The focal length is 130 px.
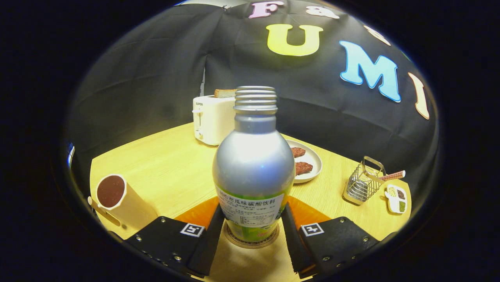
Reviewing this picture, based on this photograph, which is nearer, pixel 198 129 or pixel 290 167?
pixel 290 167

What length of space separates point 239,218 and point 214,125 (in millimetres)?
342

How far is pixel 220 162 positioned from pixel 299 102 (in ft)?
1.820

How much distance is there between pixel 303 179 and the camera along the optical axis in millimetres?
247

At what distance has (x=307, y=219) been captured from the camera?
8.3cm

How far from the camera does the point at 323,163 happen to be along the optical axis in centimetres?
34.5

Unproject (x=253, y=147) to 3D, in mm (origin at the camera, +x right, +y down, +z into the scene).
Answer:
(1, 1, 77)

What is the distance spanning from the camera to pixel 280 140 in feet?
0.279

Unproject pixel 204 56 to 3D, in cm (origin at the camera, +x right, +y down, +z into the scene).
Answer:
(-41.4, -86.6, 75.0)

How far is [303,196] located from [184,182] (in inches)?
10.56

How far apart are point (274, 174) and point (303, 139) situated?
1.794 ft

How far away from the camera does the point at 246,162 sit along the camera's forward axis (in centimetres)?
7.4

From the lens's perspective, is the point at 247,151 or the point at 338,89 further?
the point at 338,89

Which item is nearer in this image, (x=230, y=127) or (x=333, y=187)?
(x=333, y=187)

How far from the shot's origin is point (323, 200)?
0.219 m

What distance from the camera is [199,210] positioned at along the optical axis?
101 millimetres

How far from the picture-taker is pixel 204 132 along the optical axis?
0.403m
